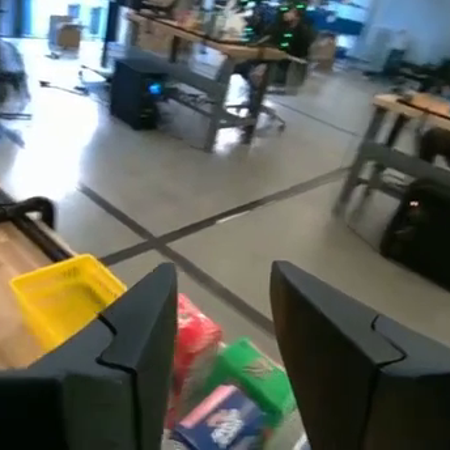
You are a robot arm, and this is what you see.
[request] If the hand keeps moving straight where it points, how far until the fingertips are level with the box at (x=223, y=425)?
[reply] Roughly 137 mm.
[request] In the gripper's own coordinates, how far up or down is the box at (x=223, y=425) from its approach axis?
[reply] 198 mm down.
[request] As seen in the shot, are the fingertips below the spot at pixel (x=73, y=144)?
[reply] Yes.
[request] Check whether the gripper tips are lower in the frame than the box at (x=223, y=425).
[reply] No.
